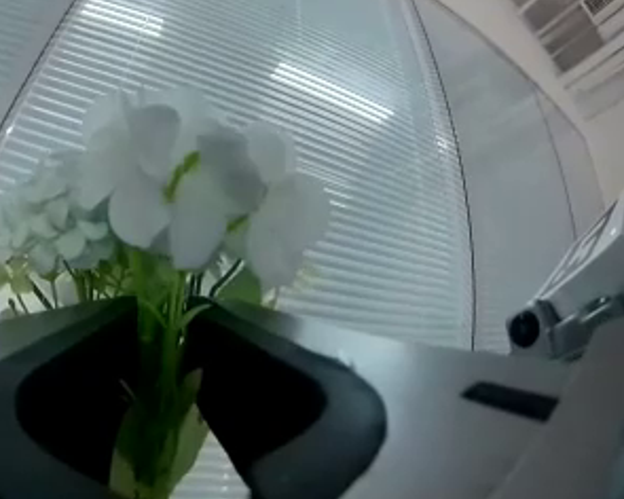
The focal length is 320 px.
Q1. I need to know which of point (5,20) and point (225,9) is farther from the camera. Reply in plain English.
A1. Point (225,9) lies farther out.

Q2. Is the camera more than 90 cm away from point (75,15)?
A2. No.

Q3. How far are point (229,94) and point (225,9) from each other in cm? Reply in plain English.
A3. Approximately 25.4 cm.

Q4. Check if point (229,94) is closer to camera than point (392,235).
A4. Yes.

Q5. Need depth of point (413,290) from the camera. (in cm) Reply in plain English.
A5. It's roughly 76.4 cm from the lens.

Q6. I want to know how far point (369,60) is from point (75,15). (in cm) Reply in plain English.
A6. The distance is about 78.0 cm.

